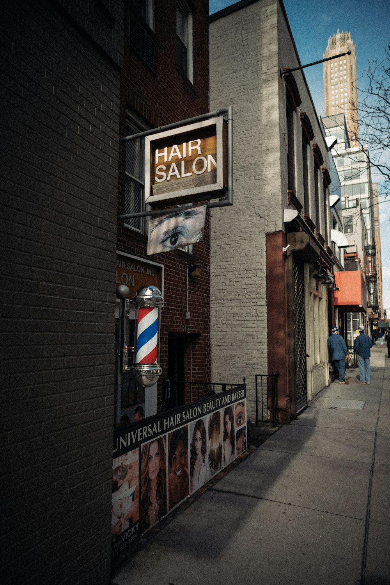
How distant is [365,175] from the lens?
58.2 metres

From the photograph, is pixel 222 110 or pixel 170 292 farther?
pixel 170 292

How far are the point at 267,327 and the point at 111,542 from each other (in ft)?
20.0

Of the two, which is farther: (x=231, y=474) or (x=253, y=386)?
(x=253, y=386)

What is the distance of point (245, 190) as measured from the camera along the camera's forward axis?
30.5ft

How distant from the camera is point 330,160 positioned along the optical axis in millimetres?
18906

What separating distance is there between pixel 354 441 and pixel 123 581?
5045 mm

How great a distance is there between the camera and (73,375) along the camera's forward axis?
2.79 meters

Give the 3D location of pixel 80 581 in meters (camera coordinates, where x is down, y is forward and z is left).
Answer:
(2.05, 2.75, 0.81)

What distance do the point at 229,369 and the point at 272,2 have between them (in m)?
8.82

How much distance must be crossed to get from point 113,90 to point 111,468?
324 cm

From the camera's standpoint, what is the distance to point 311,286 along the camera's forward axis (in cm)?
1199

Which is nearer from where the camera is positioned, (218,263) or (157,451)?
(157,451)

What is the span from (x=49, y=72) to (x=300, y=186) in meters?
9.38

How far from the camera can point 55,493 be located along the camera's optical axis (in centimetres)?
257

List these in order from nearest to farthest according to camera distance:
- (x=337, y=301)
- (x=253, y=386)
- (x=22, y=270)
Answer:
(x=22, y=270), (x=253, y=386), (x=337, y=301)

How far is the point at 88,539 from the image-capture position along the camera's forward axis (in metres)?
2.84

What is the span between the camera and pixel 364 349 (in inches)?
501

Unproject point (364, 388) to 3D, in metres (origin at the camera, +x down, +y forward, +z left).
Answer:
(3.10, 12.57, -5.49)

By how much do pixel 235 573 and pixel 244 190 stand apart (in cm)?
782

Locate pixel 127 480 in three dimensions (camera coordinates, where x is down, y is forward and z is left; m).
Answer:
(1.70, 3.49, 0.61)

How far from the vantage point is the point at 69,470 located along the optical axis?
2.70 meters

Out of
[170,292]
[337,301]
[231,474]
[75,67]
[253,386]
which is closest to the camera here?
[75,67]
